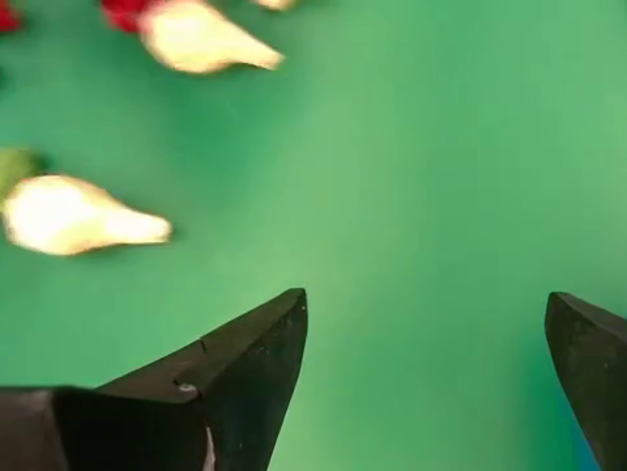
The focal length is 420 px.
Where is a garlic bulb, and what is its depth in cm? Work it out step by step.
Position in the image: (64, 217)
Edges: (86, 182), (86, 250)
Apparent span = 250 − 182 = 68 px
Actual span ≈ 3.6 cm
Distance from the camera = focal length × actual span / apparent span = 420 × 3.6 / 68 = 22.2 cm
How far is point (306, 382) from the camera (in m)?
0.222
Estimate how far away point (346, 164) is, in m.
0.252
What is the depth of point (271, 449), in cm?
8.6
